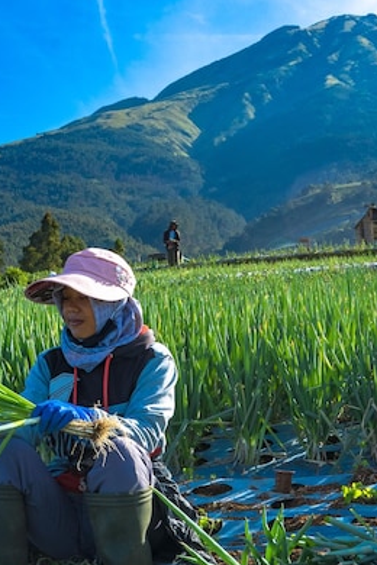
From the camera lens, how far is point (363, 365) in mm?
2995

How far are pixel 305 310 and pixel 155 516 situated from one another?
185 cm

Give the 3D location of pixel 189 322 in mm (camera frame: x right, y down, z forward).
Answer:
(3, 175, 3747)

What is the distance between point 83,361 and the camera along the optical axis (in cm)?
212

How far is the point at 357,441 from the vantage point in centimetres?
296

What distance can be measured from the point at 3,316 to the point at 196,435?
1717 mm

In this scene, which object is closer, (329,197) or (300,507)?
(300,507)

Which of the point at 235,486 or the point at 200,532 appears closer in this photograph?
the point at 200,532

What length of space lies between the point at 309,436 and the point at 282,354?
0.34 m

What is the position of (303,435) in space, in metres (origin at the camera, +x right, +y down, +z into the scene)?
(0.41, 0.54, 3.05)

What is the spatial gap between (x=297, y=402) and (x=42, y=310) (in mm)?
2137

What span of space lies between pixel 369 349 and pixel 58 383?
138cm

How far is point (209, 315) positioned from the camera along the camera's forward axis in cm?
367

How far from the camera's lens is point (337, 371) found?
308 centimetres

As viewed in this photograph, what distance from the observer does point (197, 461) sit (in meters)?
3.11

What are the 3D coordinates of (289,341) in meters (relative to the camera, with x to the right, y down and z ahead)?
(0.38, 0.22, 3.24)

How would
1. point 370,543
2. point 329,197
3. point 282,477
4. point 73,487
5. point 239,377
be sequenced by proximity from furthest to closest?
point 329,197 → point 239,377 → point 282,477 → point 73,487 → point 370,543

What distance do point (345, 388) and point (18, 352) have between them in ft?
4.69

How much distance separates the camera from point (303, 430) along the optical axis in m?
3.04

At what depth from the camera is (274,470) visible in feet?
9.47

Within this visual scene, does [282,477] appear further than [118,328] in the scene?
Yes

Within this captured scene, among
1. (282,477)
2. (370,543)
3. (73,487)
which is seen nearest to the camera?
(370,543)

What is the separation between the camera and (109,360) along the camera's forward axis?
2.13 meters
